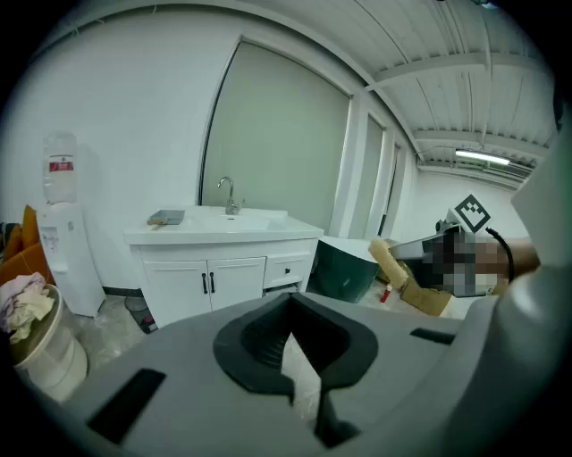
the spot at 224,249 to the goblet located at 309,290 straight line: no goblet visible
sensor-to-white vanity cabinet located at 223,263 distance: 60.7 cm
